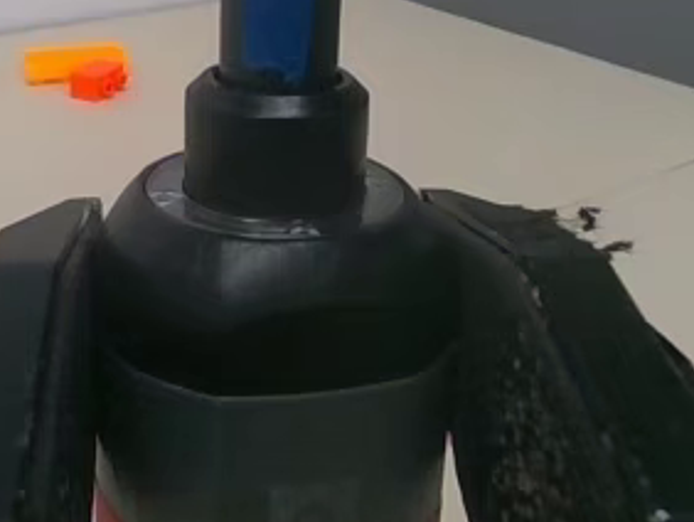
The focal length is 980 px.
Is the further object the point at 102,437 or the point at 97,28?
the point at 97,28

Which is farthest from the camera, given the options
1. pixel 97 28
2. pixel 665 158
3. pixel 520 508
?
pixel 97 28

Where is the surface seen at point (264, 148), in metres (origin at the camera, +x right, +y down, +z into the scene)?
(-0.007, -0.009, 0.081)

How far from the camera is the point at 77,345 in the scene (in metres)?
0.08

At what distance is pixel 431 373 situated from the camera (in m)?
0.09

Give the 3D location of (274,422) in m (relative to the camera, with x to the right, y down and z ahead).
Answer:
(-0.006, 0.013, 0.081)

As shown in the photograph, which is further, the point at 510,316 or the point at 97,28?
the point at 97,28

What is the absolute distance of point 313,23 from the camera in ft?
0.27

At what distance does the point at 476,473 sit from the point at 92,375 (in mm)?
34

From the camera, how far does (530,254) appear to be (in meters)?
0.08

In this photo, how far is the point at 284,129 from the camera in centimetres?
8.1

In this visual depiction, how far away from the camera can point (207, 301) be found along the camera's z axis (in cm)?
7.9

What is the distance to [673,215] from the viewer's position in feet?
1.51

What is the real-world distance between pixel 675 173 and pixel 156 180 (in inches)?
17.78

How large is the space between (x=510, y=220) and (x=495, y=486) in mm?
22

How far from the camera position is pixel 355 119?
0.09 m

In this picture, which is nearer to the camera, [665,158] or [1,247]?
[1,247]

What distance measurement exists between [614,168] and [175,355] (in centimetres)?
45.1

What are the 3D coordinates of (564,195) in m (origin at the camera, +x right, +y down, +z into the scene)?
(0.099, -0.031, 0.470)

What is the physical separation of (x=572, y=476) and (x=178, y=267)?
3.3 centimetres

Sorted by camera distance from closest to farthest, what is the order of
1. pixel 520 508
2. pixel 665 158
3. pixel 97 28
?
1. pixel 520 508
2. pixel 665 158
3. pixel 97 28

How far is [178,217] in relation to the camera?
8.3cm
